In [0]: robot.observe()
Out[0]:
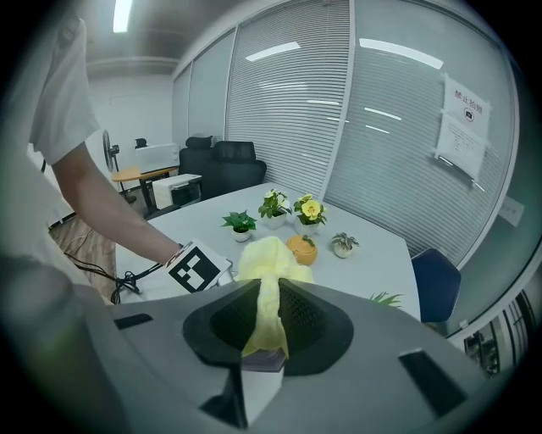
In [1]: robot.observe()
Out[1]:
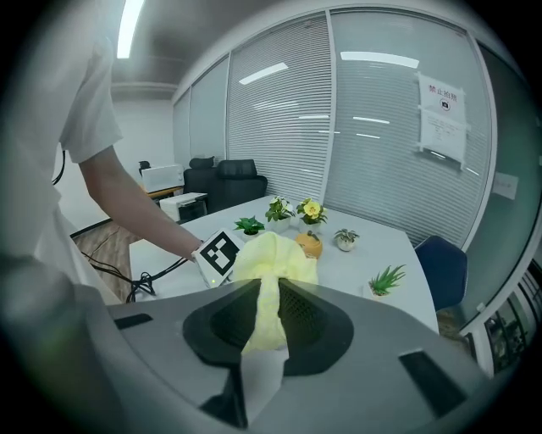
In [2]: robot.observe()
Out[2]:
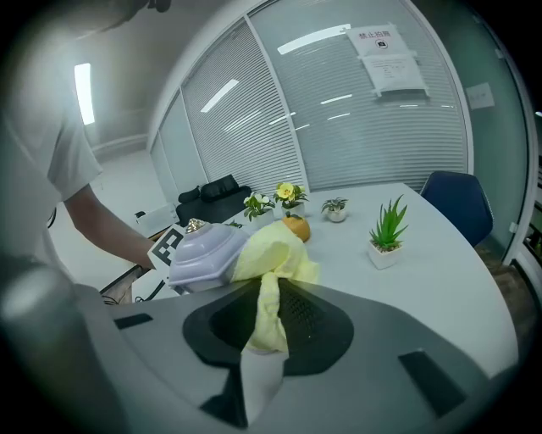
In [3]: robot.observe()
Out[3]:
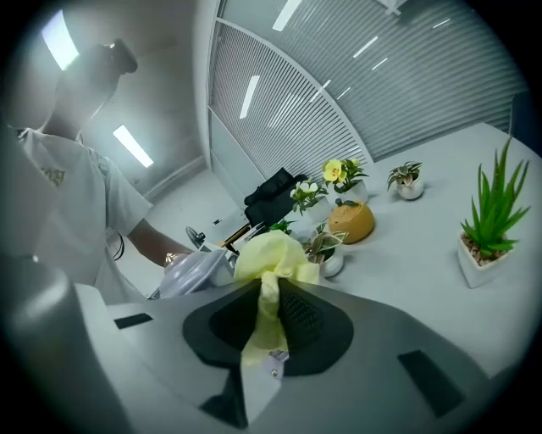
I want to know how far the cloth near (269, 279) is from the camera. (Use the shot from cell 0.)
Around 10.5 centimeters.

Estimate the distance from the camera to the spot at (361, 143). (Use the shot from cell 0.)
Close to 56.0 centimeters.

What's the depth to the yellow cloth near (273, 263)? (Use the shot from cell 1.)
It's about 11.4 centimeters away.

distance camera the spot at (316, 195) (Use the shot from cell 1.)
Roughly 88.4 centimeters from the viewpoint.

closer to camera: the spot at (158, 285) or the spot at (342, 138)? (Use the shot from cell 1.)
It looks like the spot at (158, 285) is nearer.

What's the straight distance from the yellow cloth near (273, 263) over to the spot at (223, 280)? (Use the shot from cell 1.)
They're about 12.0 centimeters apart.

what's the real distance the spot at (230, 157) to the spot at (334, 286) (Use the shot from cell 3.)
Best guess: 213.7 centimeters.

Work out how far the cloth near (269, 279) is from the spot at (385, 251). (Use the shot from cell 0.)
Straight line: 62.6 centimeters.

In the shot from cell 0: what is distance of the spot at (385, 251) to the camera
The camera is 43.9 centimeters from the spot at (385, 251).

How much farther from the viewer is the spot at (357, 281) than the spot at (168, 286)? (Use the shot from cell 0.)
Estimated 7.1 centimeters.

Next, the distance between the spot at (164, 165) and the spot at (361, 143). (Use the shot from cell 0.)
Roughly 176.1 centimeters.

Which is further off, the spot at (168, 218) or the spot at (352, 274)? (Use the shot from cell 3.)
Looks like the spot at (168, 218).

